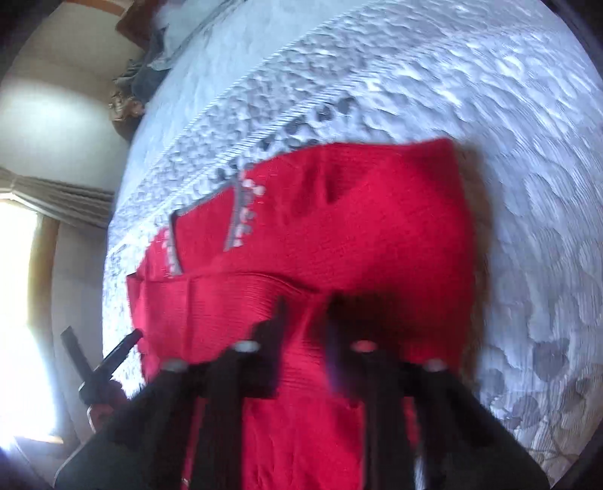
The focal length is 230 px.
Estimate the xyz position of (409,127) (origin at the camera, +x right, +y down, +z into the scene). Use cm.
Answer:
(7.2, -8.1, 12.8)

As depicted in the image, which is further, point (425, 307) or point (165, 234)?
point (165, 234)

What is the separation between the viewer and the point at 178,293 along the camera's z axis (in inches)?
10.03

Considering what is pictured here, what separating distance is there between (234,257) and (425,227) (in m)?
0.162

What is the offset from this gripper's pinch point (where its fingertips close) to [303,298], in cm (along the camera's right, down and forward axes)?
(0.0, -0.4, 1.8)

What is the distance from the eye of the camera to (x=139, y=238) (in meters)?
0.416

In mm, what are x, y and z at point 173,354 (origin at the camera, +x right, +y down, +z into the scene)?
(-162, 134, 239)

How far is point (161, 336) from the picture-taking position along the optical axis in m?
0.260

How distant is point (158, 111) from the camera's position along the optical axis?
602 mm

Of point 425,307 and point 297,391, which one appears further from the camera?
point 297,391

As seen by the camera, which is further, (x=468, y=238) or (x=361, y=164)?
(x=361, y=164)

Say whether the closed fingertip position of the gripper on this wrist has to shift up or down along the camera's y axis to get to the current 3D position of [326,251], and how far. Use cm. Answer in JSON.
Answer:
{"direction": "up", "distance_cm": 3.4}

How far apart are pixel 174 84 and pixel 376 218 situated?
2.893 feet

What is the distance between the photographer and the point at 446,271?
94 mm

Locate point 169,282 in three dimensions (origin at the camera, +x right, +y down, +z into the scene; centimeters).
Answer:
(-17.9, 4.7, 27.4)

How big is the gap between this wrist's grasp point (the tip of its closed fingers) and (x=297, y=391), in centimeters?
6.5

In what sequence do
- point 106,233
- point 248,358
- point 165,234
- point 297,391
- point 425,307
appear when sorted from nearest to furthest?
point 248,358, point 425,307, point 297,391, point 165,234, point 106,233

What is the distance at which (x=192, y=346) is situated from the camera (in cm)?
22.2

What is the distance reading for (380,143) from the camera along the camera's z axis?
142mm

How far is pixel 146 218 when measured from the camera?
1.349 ft

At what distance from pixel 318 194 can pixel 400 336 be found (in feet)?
0.357

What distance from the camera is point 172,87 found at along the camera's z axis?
0.583 metres

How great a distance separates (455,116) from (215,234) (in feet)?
0.817

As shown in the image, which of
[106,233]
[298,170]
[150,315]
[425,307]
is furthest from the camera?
[106,233]

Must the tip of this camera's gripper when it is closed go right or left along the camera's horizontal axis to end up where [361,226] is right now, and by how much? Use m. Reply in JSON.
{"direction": "right", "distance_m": 0.032}

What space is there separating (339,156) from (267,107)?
142mm
